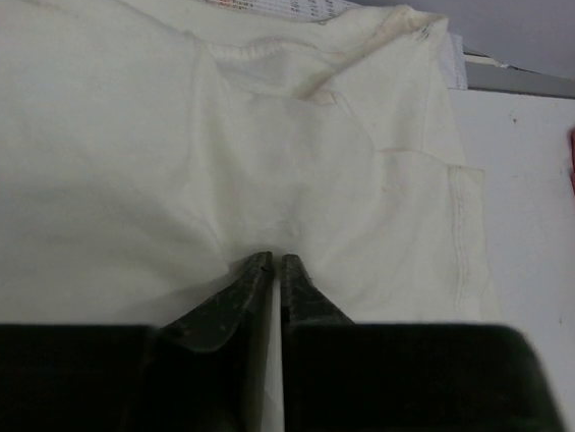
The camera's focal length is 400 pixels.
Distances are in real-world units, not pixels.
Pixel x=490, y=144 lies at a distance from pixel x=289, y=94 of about eighteen centimetres.
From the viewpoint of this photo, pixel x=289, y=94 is eighteen centimetres away.
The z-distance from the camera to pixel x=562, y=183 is thirty-five centimetres.
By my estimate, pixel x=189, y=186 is fourteen centimetres from the camera.
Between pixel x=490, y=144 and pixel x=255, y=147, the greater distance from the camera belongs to pixel x=490, y=144.
